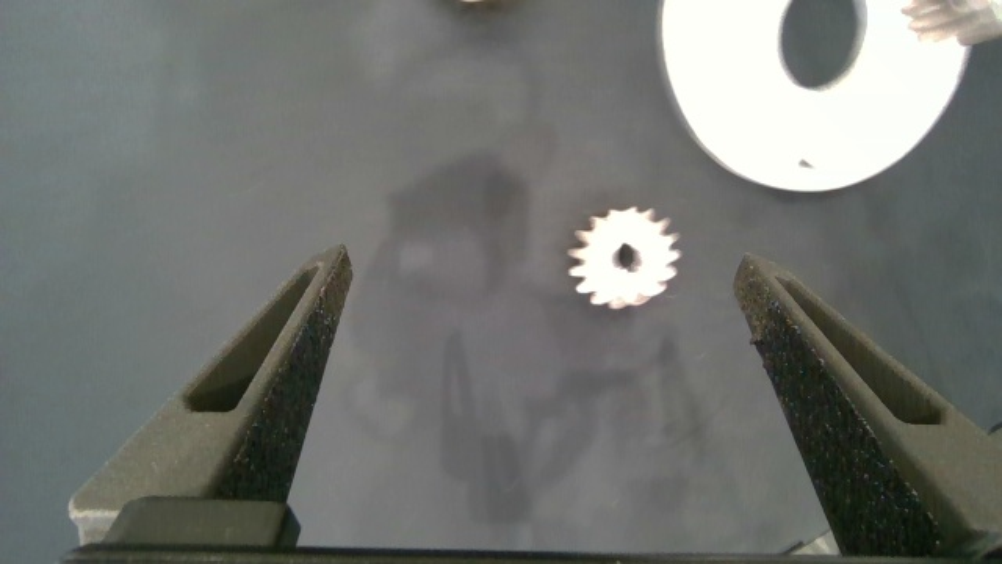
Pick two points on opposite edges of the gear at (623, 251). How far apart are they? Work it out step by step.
True size: about 4.1 cm
Edge pixels: (618, 211), (630, 304)
Size in the image = sqrt((630 - 618)^2 + (304 - 211)^2) = 94 px
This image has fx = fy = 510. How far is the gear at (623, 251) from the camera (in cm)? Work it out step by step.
Depth = focal length * true size / size in the image = 510 * 4.1 / 94 = 22.2 cm
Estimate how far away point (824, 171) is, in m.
0.236
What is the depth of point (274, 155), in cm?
21.6
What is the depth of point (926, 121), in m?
0.237
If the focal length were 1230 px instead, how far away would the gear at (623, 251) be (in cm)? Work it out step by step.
Depth = focal length * true size / size in the image = 1230 * 4.1 / 94 = 53.6 cm
